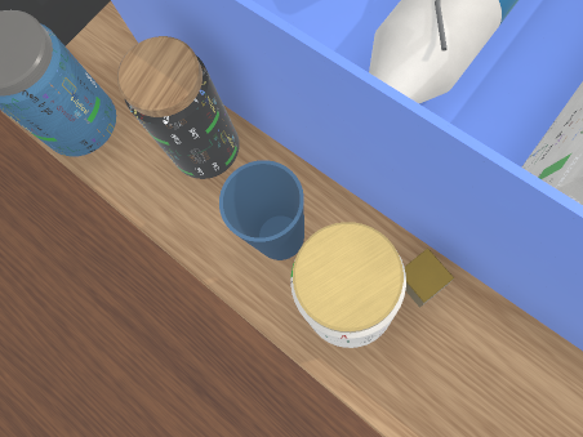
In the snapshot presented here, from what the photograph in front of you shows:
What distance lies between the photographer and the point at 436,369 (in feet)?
1.58

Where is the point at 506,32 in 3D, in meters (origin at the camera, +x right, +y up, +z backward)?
(0.218, 0.188, -0.563)

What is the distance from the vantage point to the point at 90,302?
1.18 m

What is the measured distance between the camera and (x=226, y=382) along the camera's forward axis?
110.0cm

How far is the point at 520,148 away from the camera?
527 mm

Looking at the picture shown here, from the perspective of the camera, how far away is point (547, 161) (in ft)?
1.42

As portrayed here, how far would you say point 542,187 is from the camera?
29.5 centimetres

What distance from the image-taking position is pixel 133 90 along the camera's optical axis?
0.42 meters

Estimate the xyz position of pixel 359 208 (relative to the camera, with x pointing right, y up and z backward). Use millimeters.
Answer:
(65, 9, -531)

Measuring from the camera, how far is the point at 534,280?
0.41 metres

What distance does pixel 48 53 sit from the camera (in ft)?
1.51

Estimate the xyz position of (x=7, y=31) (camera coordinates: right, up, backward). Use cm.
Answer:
(-23.0, 15.1, -46.0)

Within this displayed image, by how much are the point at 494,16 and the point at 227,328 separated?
2.661 feet
